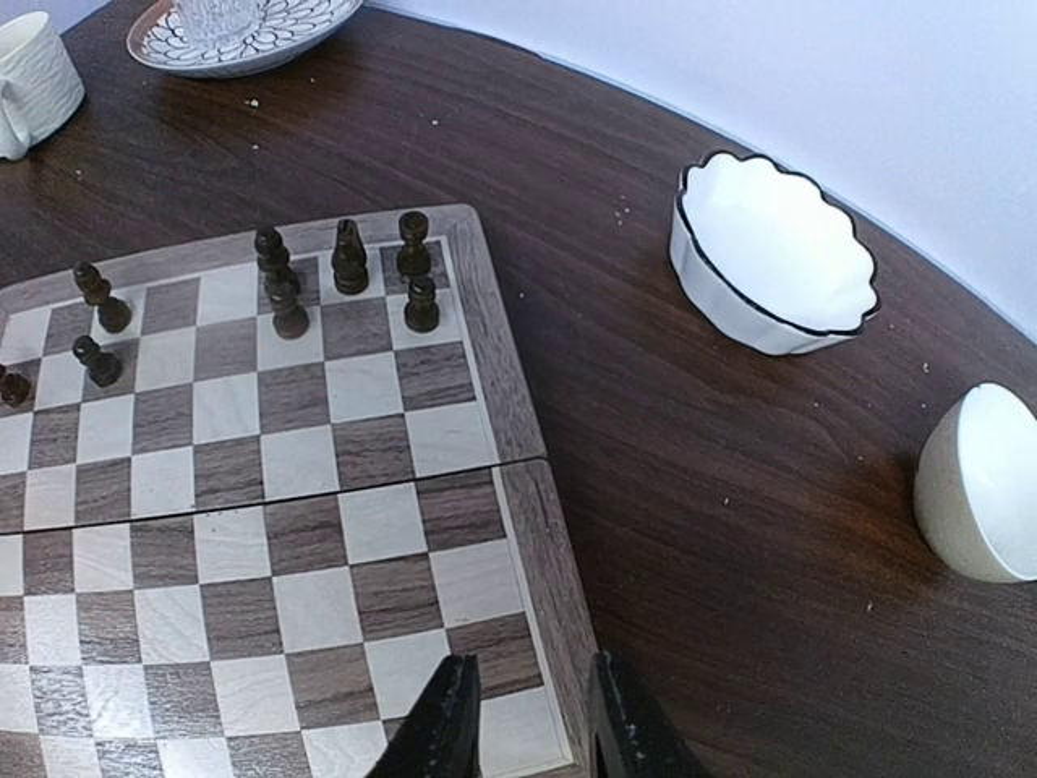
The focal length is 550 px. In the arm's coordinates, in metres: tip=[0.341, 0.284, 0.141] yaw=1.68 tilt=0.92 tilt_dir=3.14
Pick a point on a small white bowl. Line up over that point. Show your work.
Small white bowl: pixel (977, 465)
Where the gripper would land: (492, 670)
Gap right in the image ≈ 0.300 m
Gap up in the image ≈ 0.083 m
Image right, in the arm's axes = (cos(yaw), sin(yaw)) = (cos(1.68), sin(1.68)) = (-0.109, 0.994)
Image up, in the arm's axes = (-sin(yaw), cos(yaw)) = (-0.994, -0.109)
Move = gap right × image right + gap up × image up = 0.300 × (-0.109, 0.994) + 0.083 × (-0.994, -0.109) = (-0.115, 0.289) m
Goal = tip + move = (0.341, 0.284) + (-0.115, 0.289) = (0.226, 0.573) m
Length of the move = √((-0.115)² + 0.289²) = 0.311 m
Lined up already (within 0.02 m)? 0.311 ≥ 0.02, so no
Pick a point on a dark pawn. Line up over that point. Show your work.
Dark pawn: pixel (114, 312)
Where the gripper would land: (492, 670)
Gap right in the image ≈ -0.185 m
Gap up in the image ≈ 0.134 m
Image right, in the arm's axes = (cos(yaw), sin(yaw)) = (cos(1.68), sin(1.68)) = (-0.109, 0.994)
Image up, in the arm's axes = (-sin(yaw), cos(yaw)) = (-0.994, -0.109)
Move = gap right × image right + gap up × image up = -0.185 × (-0.109, 0.994) + 0.134 × (-0.994, -0.109) = (-0.113, -0.198) m
Goal = tip + move = (0.341, 0.284) + (-0.113, -0.198) = (0.228, 0.086) m
Length of the move = √((-0.113)² + (-0.198)²) = 0.228 m
Lined up already (within 0.02 m)? 0.228 ≥ 0.02, so no
